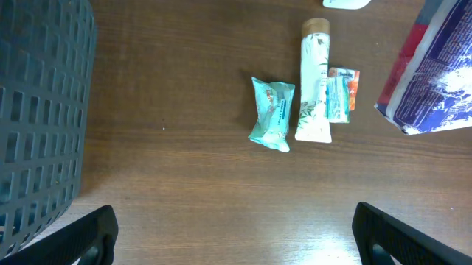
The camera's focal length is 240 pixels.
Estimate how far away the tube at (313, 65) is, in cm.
41.5
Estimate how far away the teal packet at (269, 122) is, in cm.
41.0
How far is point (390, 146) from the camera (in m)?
0.47
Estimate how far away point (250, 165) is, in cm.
42.8
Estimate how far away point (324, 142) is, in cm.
44.9
